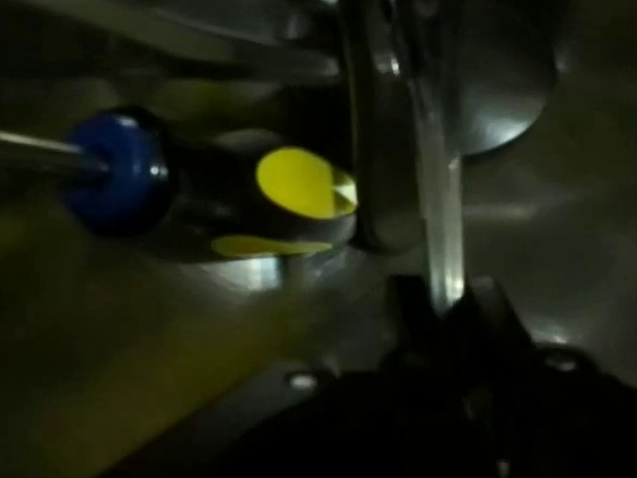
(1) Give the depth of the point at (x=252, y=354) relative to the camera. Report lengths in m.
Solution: The camera sees the point at (x=252, y=354) at a depth of 0.196m.
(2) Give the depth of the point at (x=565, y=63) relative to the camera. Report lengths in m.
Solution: The camera sees the point at (x=565, y=63) at a depth of 0.205m.
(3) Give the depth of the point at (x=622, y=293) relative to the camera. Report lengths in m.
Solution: The camera sees the point at (x=622, y=293) at a depth of 0.201m.
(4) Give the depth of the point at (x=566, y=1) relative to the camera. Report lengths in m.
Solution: The camera sees the point at (x=566, y=1) at a depth of 0.197m.
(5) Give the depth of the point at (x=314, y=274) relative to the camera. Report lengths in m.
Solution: The camera sees the point at (x=314, y=274) at a depth of 0.204m.
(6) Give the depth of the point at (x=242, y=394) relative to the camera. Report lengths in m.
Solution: The camera sees the point at (x=242, y=394) at a depth of 0.117m.
